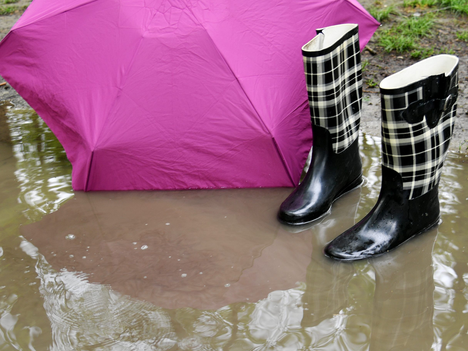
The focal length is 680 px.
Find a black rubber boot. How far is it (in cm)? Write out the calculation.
Location: (407, 158)
Endpoints: (374, 255), (442, 54)
Apparent span = √((442 - 374)² + (255 - 54)²) = 212 px
Real span ≈ 33.3 cm
Depth = focal length · real span / apparent span = 680 · 33.3 / 212 = 106.8 cm
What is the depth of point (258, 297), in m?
1.046
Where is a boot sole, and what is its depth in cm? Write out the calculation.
Location: (388, 251)
Endpoints: (328, 257), (440, 221)
Apparent span = √((440 - 328)² + (257 - 221)²) = 118 px
Real span ≈ 19.9 cm
Depth = focal length · real span / apparent span = 680 · 19.9 / 118 = 114.7 cm
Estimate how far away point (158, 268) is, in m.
1.117
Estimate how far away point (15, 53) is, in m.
1.334
